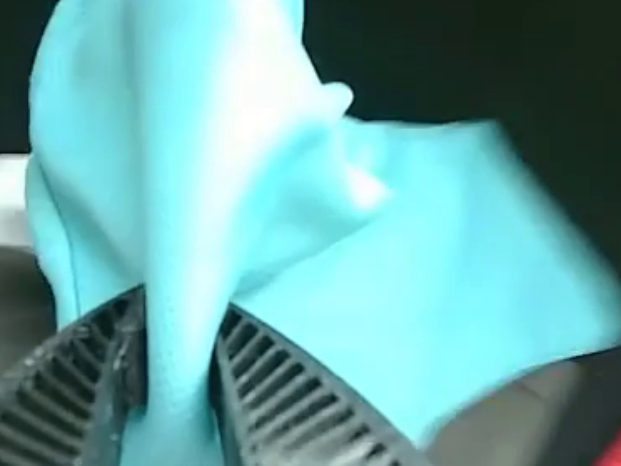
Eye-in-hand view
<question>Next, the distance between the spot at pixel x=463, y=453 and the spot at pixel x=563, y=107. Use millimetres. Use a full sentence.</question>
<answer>A string stretched from the spot at pixel x=463, y=453 to the spot at pixel x=563, y=107 would measure 147mm.</answer>
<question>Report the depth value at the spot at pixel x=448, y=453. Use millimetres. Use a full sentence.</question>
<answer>The range from the camera to the spot at pixel x=448, y=453 is 285mm.</answer>
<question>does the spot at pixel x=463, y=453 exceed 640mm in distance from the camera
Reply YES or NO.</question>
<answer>NO.</answer>
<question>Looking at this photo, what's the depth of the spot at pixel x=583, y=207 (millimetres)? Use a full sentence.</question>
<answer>The camera sees the spot at pixel x=583, y=207 at a depth of 321mm.</answer>
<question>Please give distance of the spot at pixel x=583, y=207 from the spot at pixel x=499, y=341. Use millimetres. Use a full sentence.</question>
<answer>From the spot at pixel x=583, y=207 to the spot at pixel x=499, y=341 it is 68mm.</answer>
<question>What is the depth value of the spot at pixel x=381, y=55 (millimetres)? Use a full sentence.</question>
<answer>From the lens, the spot at pixel x=381, y=55 is about 330mm away.</answer>
